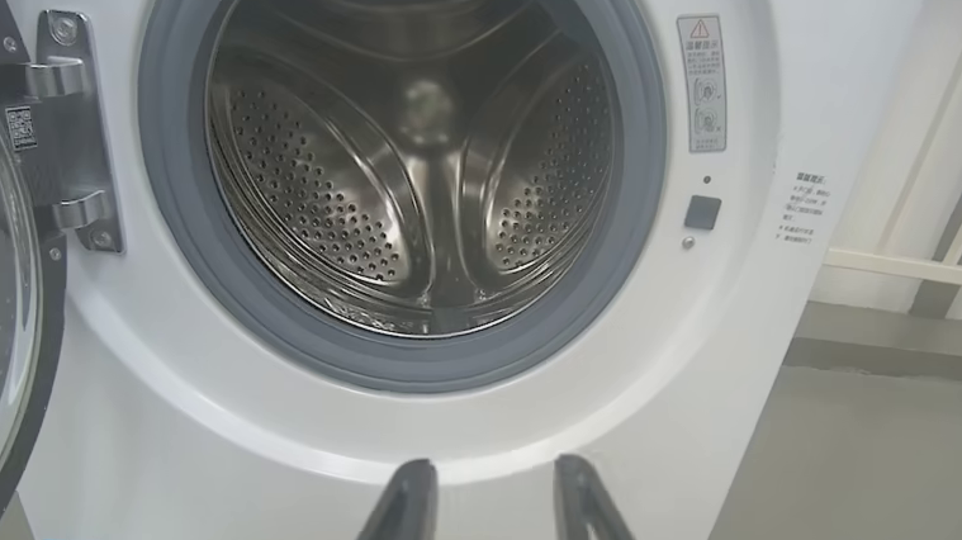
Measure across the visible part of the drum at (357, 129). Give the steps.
Physical span ≈ 25.1 cm
Endpoints: (208, 129), (614, 129)
Span in pixels = 614 - 208 = 406 px
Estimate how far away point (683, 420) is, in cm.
49.3
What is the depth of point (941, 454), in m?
1.063
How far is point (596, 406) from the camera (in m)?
0.496
